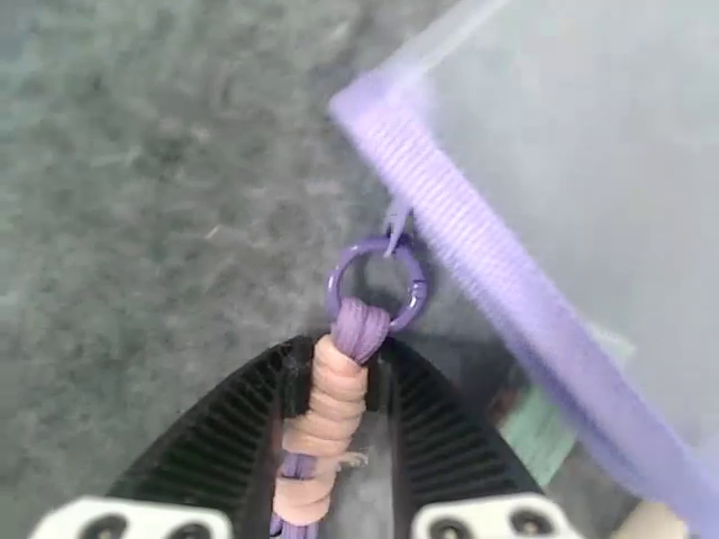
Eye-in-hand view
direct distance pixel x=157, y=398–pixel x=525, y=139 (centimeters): 10.6
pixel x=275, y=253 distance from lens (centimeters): 11.7
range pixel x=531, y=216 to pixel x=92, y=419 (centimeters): 11.8
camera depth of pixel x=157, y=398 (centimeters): 12.6
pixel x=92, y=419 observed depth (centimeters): 12.7
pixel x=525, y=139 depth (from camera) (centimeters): 11.1
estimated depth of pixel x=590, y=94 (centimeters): 10.9
